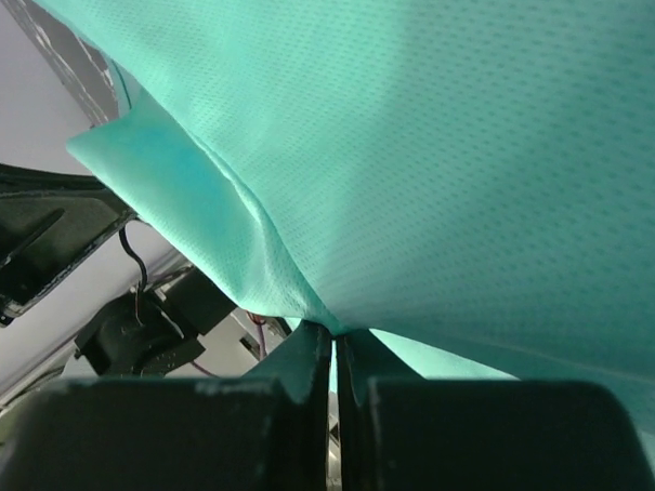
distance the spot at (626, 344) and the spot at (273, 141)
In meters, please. Best guess: 0.087 meters.
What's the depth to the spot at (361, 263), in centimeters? Roughly 10.2 centimeters from the viewpoint.
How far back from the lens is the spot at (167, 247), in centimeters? Roughly 76.6 centimeters from the viewpoint.
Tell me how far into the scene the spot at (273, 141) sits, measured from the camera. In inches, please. Estimated at 4.2 inches.
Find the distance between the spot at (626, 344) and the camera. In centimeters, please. It's 7.2 centimeters away.
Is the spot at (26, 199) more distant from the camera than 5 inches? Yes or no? Yes
